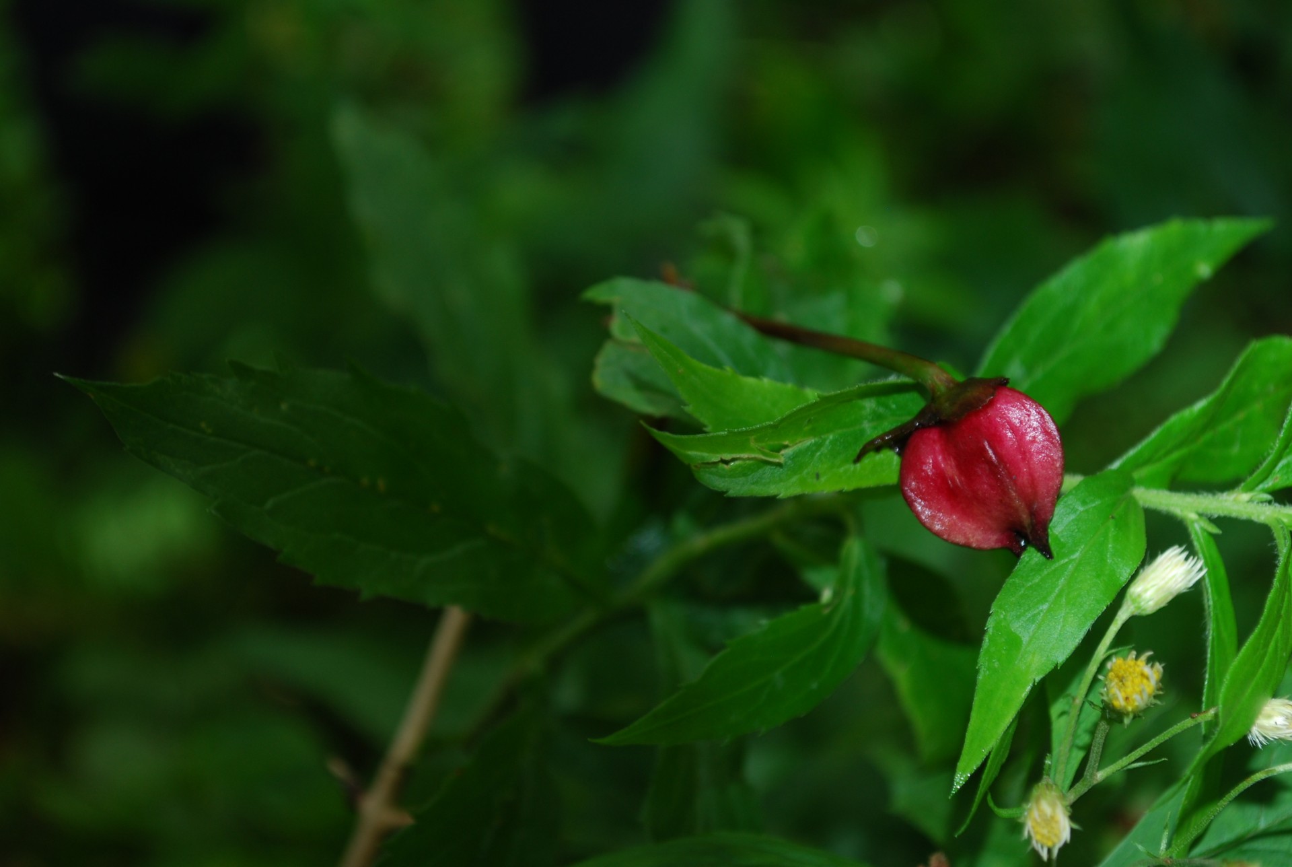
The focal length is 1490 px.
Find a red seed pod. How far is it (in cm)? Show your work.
Pixel: (987, 474)
Edges: (907, 503), (1062, 449)
Apparent size = sqrt((1062 - 907)^2 + (503 - 449)^2) = 164 px
Actual size: about 1.5 cm
Distance = focal length * actual size / apparent size = 1490 * 1.5 / 164 = 13.6 cm
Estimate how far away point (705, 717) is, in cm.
14.7
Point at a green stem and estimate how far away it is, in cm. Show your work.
Pixel: (650, 587)
Edges: (469, 737), (839, 494)
Apparent size = sqrt((839 - 469)^2 + (737 - 494)^2) = 443 px
Actual size: about 5.4 cm
Distance = focal length * actual size / apparent size = 1490 * 5.4 / 443 = 18.2 cm
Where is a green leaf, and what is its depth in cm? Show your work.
Pixel: (365, 484)
Edges: (70, 380), (589, 570)
Apparent size = sqrt((589 - 70)^2 + (570 - 380)^2) = 553 px
Actual size: about 6.0 cm
Distance = focal length * actual size / apparent size = 1490 * 6.0 / 553 = 16.2 cm
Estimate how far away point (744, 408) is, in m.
0.141
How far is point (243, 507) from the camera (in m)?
0.151
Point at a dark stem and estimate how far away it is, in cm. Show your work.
Pixel: (858, 349)
Edges: (734, 313), (956, 383)
Apparent size = sqrt((956 - 734)^2 + (383 - 313)^2) = 233 px
Actual size: about 2.4 cm
Distance = focal length * actual size / apparent size = 1490 * 2.4 / 233 = 15.3 cm
